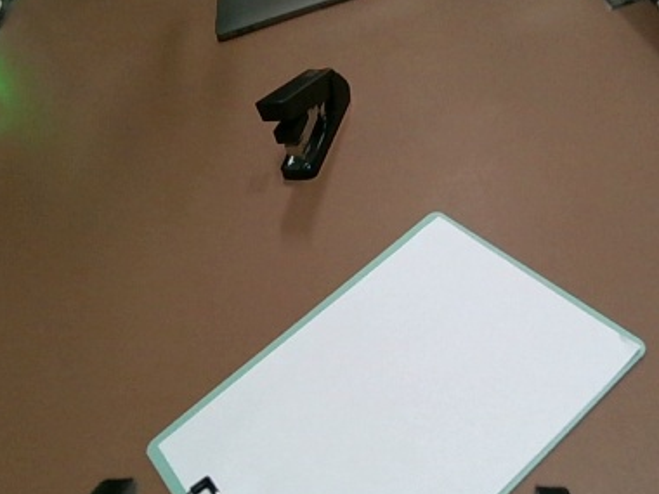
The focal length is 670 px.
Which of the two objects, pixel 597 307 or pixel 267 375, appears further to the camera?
pixel 267 375

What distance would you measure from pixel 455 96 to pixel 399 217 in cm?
17.6

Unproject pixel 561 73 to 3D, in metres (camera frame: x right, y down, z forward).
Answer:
(0.237, -0.177, 0.669)

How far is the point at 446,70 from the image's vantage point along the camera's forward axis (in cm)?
73.5

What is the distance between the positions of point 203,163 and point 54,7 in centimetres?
66.8

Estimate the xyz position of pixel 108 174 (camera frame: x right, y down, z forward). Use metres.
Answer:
(-0.254, -0.084, 0.800)

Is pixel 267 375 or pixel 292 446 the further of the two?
pixel 267 375

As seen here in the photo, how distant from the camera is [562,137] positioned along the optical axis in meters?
0.61

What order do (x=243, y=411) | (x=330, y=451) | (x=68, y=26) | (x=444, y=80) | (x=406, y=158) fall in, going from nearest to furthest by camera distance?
(x=330, y=451)
(x=243, y=411)
(x=406, y=158)
(x=444, y=80)
(x=68, y=26)

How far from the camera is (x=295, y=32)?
89.6cm

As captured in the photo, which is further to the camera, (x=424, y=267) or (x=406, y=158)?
(x=406, y=158)

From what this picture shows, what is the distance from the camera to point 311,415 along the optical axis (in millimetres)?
492

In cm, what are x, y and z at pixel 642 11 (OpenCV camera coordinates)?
(33.8, -25.6, 70.0)

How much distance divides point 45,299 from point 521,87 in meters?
0.52

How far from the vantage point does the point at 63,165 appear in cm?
84.6

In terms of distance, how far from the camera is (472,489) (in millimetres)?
417

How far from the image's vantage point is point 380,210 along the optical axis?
2.026 ft

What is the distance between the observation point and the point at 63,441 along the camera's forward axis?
21.81 inches

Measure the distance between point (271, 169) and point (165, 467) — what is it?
12.87 inches

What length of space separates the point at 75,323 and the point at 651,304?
1.646 feet

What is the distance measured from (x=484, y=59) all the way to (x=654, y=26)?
7.03 inches

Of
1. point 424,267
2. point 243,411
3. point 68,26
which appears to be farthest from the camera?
point 68,26

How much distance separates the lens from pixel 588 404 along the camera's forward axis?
1.405 ft
